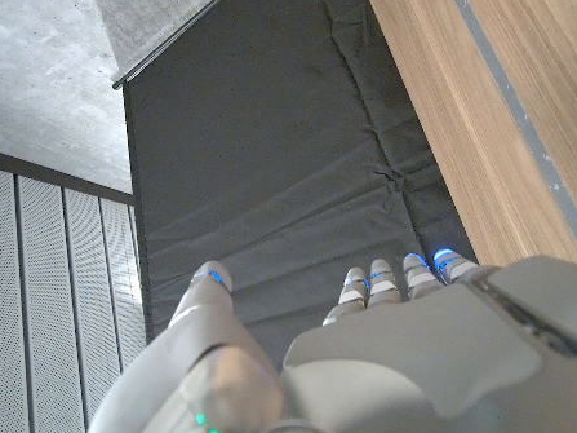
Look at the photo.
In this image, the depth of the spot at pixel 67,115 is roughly 1.30 m.
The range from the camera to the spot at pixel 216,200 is 0.83 m.
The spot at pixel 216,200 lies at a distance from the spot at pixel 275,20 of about 0.50 m.
